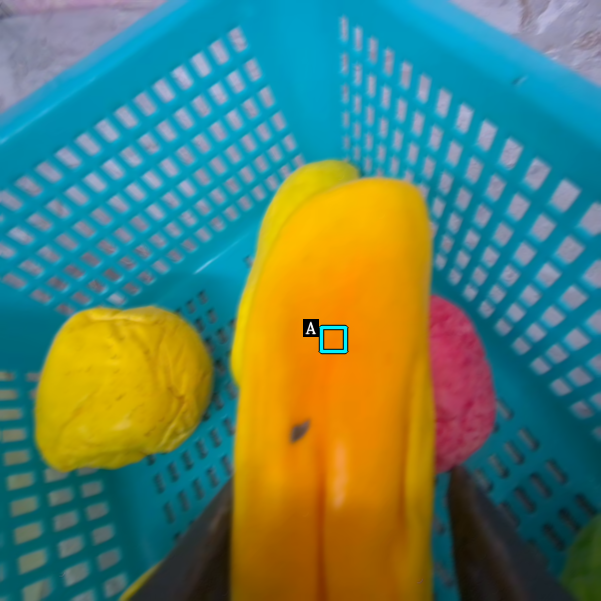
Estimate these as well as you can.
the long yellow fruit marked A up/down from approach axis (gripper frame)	up: 43 mm
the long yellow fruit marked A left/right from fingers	left: 2 mm
